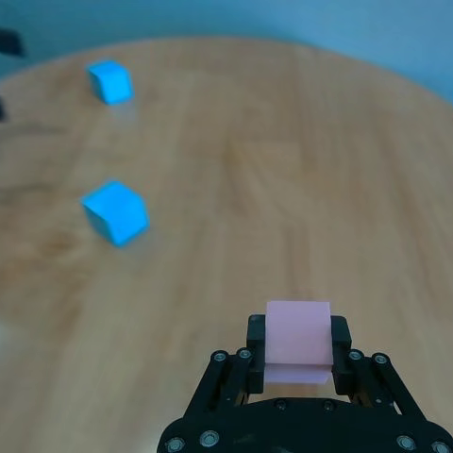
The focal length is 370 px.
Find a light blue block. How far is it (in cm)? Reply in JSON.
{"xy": [116, 209], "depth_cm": 25.9}
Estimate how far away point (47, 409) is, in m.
0.201
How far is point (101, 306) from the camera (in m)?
0.243
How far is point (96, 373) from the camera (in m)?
0.216
